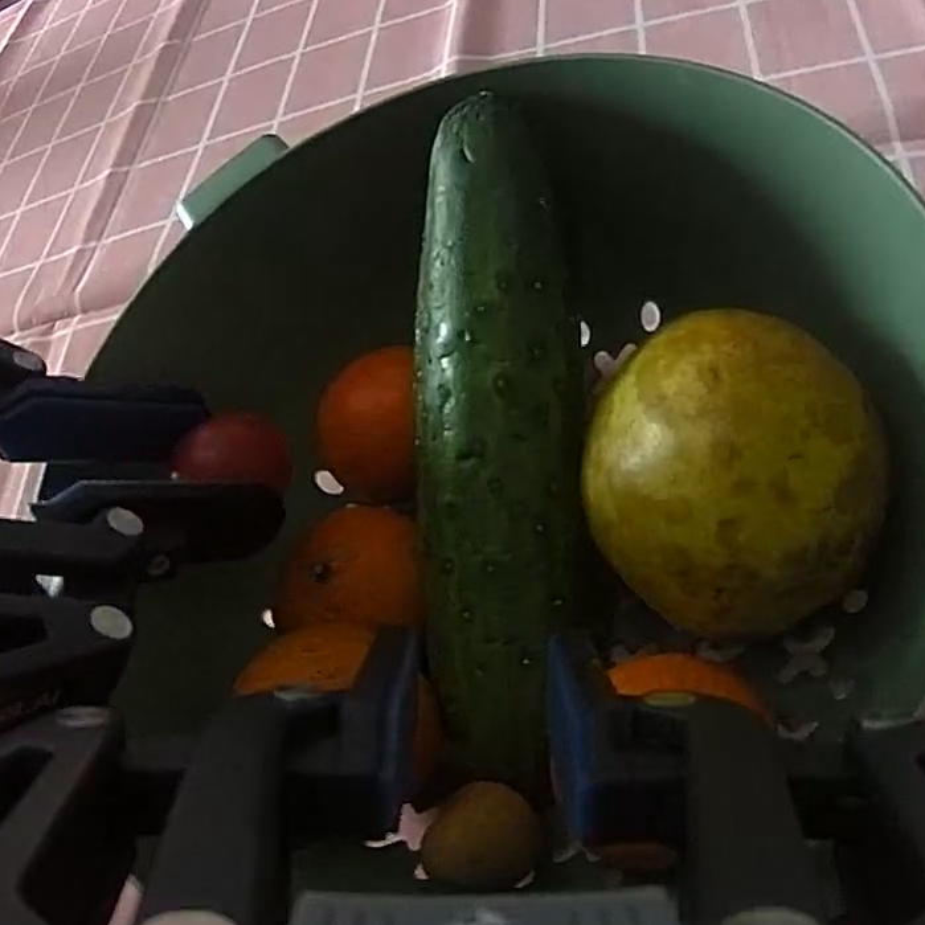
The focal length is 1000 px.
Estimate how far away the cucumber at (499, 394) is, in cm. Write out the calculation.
True size ≈ 14.9 cm
Opposite edges: (497, 97), (503, 781)
Size in pixels = sqrt((503 - 497)^2 + (781 - 97)^2) = 684 px
Depth = focal length * true size / size in pixels = 1000 * 14.9 / 684 = 21.8 cm
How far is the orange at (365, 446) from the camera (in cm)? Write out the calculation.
True size ≈ 3.6 cm
Opposite edges: (365, 355), (365, 502)
Size in pixels = 502 - 355 = 147 px
Depth = focal length * true size / size in pixels = 1000 * 3.6 / 147 = 24.5 cm
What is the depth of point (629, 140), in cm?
21.8
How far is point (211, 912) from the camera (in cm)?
5.9
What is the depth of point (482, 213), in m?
0.21
